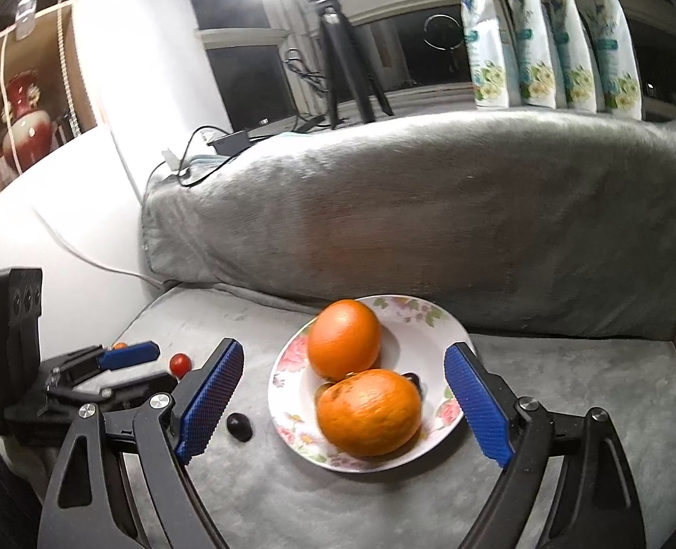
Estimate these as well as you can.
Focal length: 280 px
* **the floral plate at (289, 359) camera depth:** 267 mm
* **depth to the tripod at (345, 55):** 254 mm
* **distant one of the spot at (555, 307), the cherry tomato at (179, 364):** the cherry tomato at (179, 364)
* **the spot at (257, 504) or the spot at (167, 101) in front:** the spot at (257, 504)
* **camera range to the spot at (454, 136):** 169 mm
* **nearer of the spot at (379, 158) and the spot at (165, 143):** the spot at (379, 158)
